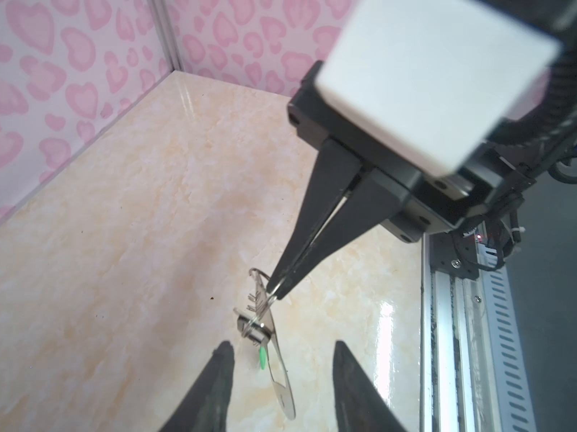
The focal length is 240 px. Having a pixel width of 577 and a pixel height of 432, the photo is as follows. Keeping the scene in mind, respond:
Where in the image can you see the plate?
(283,392)

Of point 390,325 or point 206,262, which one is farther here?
point 206,262

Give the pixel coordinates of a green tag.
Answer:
(262, 357)

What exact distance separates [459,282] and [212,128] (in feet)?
1.863

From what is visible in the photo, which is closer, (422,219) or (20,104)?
(422,219)

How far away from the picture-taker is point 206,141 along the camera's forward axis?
1.784 ft

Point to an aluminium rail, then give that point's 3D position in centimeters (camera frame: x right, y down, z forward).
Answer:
(446, 337), at (22.3, 16.1, 35.3)

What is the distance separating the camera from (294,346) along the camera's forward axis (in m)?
0.332

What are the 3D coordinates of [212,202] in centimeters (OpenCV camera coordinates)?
(-14.5, -2.3, 45.3)

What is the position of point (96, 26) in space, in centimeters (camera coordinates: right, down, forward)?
(-41.2, -38.2, 50.3)

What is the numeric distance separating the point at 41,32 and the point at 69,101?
111 millimetres

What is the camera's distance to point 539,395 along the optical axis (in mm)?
319

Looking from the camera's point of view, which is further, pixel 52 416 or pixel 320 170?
pixel 52 416

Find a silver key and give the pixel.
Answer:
[253, 332]

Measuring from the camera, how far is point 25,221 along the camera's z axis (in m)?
0.411

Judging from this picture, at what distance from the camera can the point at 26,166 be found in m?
0.445

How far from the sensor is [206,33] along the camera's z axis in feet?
2.149

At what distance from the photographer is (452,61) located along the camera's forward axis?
40 millimetres

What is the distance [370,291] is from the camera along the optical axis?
0.381m

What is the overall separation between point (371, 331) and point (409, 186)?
0.301 m

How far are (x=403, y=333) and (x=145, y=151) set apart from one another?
58.1 cm
